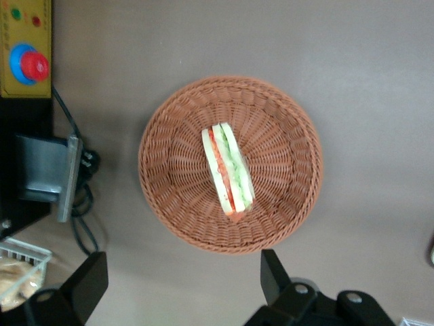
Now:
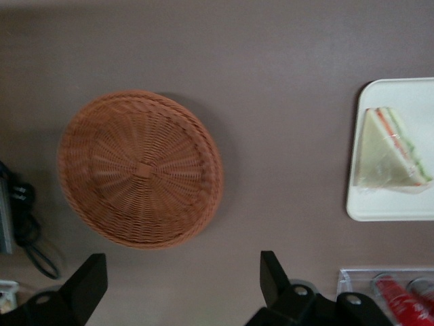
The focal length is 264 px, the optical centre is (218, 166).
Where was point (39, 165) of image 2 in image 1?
[113, 134]
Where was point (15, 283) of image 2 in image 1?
[50, 253]
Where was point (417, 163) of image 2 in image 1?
out of view
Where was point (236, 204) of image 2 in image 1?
[311, 223]
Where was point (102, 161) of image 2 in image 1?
[184, 145]
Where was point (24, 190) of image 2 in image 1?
[91, 157]
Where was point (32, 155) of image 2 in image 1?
[108, 122]
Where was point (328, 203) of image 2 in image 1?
[411, 245]
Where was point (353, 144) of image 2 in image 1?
out of view
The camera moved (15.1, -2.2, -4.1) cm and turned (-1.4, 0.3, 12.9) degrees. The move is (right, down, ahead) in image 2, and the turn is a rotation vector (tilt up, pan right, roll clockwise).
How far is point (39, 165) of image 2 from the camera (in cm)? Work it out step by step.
In image 1: (113, 134)
Lens distortion: small
Corrected for the turn = (113, 134) rotated by (1.4, -0.3, -12.9) degrees = (106, 152)
Disparity in x = 106 - 39 = 67 px
Pixels from centre = 106 - 218 = -112 px
Depth = (focal length * move right - pixels from centre * move ahead) / disparity = (264 * 15.1 - (-112) * (-4.1)) / 67 = (3986.4 - 459.2) / 67 = 3527.2 / 67 = 52.6 cm
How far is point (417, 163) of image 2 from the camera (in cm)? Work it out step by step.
In image 1: out of view, so can't triangulate
Depth by eye ~ 47.9 cm
